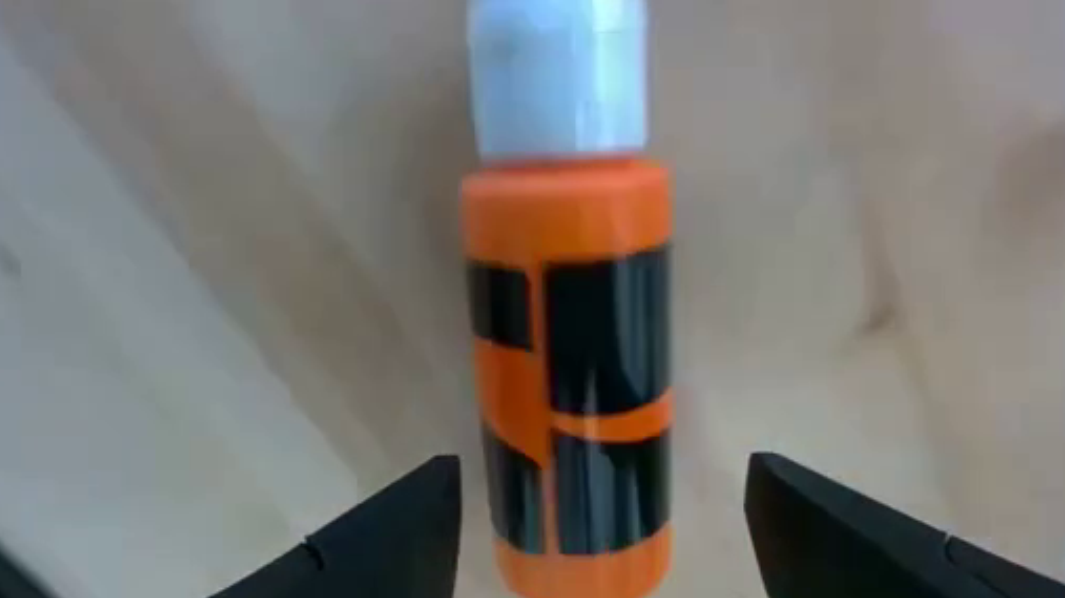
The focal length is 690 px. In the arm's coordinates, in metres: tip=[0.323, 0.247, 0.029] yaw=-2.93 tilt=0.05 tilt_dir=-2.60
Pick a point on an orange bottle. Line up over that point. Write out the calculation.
Orange bottle: pixel (566, 351)
Where the gripper would land: (620, 489)
Gap right in the picture ~ -0.010 m
Gap up in the picture ~ 0.027 m
Picture right, in the arm's axes = (cos(yaw), sin(yaw)) = (cos(-2.93), sin(-2.93)) = (-0.978, -0.210)
Picture up, in the arm's axes = (-sin(yaw), cos(yaw)) = (0.210, -0.978)
Move = gap right * picture right + gap up * picture up = -0.010 * (-0.978, -0.210) + 0.027 * (0.210, -0.978) = (0.015, -0.024) m
Goal = tip + move = (0.323, 0.247) + (0.015, -0.024) = (0.338, 0.223) m
Length of the move = sqrt(0.015**2 + (-0.024)**2) = 0.028 m
Lined up before moving (within 0.02 m)? 0.028 >= 0.02, so no
